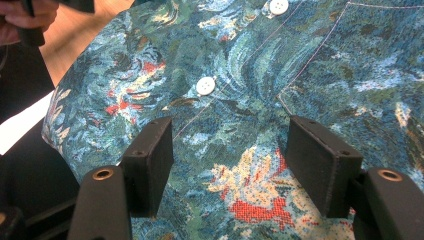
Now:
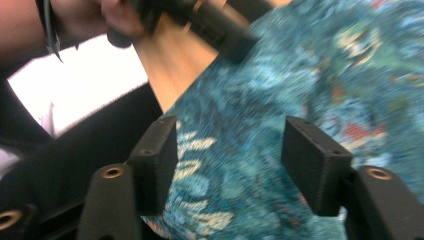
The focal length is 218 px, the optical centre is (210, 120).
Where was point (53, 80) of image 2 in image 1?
hidden
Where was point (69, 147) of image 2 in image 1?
[12, 156]
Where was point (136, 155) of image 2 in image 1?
on the gripper
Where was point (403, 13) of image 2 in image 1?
out of view
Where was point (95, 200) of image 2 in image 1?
on the gripper
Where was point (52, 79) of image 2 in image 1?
hidden
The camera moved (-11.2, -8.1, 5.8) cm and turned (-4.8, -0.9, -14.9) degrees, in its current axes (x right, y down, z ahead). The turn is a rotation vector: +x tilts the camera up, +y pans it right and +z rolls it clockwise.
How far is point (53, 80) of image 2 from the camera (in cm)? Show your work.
In image 1: hidden, so can't triangulate
Estimated depth ~ 111.4 cm
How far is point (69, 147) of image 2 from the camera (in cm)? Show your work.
In image 1: (12, 156)
Lens distortion: small
Without the rotation = (12, 156) rotated by (4.8, 0.9, 14.9) degrees = (18, 87)
Parallax in y = 87 - 147 = -60 px
Pixels from centre = 87 - 120 = -33 px
Depth = (focal length * move down - pixels from centre * move ahead) / parallax = (218 * (-8.1) - (-33) * 5.8) / (-60) = (-1765.8 - (-191.4)) / (-60) = -1574.4 / (-60) = 26.2 cm
